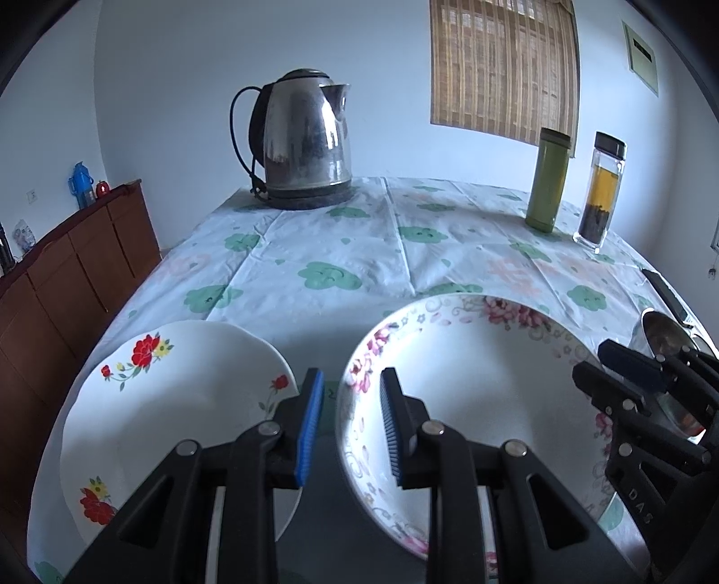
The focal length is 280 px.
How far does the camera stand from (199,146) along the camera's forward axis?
1424mm

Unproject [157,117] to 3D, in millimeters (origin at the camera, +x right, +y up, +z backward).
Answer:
(-1383, 1348, -1225)

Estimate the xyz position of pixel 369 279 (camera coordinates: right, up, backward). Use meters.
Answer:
(0.017, 0.026, -0.262)

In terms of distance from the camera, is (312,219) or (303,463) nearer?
(303,463)

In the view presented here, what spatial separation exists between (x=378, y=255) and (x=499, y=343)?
168 millimetres

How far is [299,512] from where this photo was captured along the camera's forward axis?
10.7 centimetres

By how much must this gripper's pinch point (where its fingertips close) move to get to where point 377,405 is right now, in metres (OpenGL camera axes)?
(0.014, -0.018, -0.010)

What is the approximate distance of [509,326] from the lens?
0.17 m

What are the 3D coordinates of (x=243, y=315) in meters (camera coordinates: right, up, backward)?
(-0.092, -0.007, -0.224)

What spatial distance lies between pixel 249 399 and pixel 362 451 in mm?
75

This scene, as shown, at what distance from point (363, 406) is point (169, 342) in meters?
0.15

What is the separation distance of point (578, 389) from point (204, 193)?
2.13 meters

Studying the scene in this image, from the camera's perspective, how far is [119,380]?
0.14m

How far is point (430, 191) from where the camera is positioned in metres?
0.51

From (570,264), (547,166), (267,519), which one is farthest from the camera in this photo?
(547,166)

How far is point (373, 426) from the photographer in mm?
129

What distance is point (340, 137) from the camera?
404 millimetres

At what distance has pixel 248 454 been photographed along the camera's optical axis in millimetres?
63

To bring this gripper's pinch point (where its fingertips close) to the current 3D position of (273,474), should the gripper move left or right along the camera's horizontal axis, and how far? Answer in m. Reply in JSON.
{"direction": "left", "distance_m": 0.021}

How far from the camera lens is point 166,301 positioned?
0.796 ft

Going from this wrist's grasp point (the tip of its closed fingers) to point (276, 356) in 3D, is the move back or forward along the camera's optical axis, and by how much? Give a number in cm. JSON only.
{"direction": "forward", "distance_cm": 2.1}

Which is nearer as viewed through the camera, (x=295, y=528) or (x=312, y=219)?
(x=295, y=528)

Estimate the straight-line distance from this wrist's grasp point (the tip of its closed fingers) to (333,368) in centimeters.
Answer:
5.3

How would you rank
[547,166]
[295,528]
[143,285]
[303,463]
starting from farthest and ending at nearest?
[547,166]
[143,285]
[295,528]
[303,463]

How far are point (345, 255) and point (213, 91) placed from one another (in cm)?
180.9

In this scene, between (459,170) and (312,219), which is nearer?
(312,219)

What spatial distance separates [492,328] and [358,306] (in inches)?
4.34
